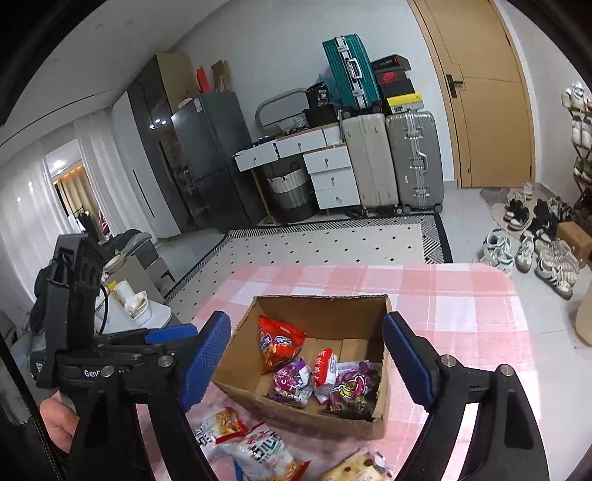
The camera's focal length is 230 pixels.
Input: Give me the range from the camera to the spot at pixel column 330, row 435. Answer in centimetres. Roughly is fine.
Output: It's roughly 21 cm from the lens.
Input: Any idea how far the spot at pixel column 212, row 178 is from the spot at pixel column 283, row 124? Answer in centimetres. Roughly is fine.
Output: About 83 cm apart.
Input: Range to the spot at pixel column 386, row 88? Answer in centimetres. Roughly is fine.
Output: It's 121 cm away.
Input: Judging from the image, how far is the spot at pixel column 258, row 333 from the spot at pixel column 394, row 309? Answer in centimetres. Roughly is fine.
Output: Roughly 22 cm.
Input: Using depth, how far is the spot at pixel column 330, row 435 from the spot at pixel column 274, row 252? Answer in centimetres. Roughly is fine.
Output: Estimated: 148 cm.
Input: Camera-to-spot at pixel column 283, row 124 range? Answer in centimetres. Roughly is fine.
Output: Roughly 181 cm from the viewpoint.
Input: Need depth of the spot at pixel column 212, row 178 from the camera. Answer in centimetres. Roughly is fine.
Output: The depth is 194 cm.
